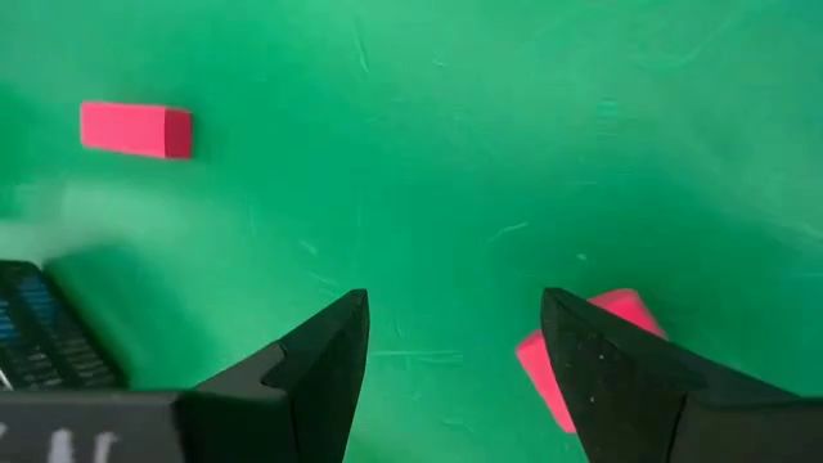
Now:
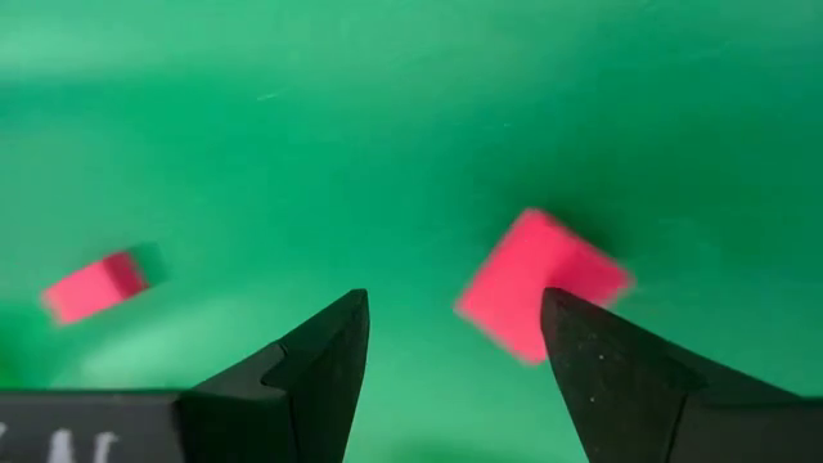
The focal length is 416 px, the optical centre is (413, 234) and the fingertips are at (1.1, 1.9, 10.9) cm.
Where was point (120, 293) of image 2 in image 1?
[158, 150]
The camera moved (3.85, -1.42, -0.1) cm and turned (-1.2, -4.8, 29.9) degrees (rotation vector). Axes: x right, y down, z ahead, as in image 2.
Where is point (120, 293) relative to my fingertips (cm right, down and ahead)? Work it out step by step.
In image 1: (158, 150)
Lens distortion: small
With the camera's turn undone = (158, 150) rotated by (1.2, 4.8, -29.9) degrees = (193, 269)
Disparity in x = 193 - 120 = 73 px
Pixels from centre = 193 - 413 = -220 px
Depth = (focal length * move right - pixels from centre * move ahead) / disparity = (416 * 3.85 - (-220) * (-0.1)) / 73 = (1601.6 - 22) / 73 = 1579.6 / 73 = 21.6 cm
Right of the camera ~ -15.4 cm
Down from the camera ~ 3.1 cm
From the fingertips = (right, down, depth) - fingertips = (-15.4, 3.1, 21.6) - (1.1, 1.9, 10.9) = (-16.5, 1.2, 10.7) cm
Would closing now pinch that exact spot? no
